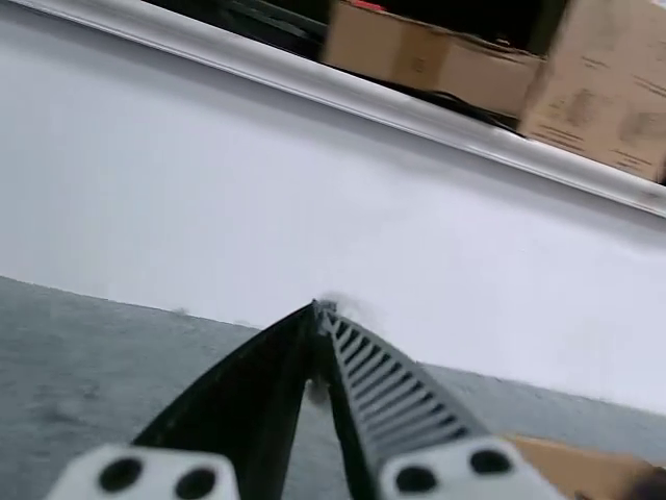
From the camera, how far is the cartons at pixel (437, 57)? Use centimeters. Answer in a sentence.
From the viewpoint of this photo, the cartons at pixel (437, 57) is 42.8 cm away.
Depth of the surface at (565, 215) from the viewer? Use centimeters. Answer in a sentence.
Looking through the camera, the surface at (565, 215) is about 50.4 cm away.
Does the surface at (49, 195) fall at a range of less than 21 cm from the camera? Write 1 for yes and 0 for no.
0
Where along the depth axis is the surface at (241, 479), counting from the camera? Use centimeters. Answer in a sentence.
The surface at (241, 479) sits 7.9 cm from the camera.
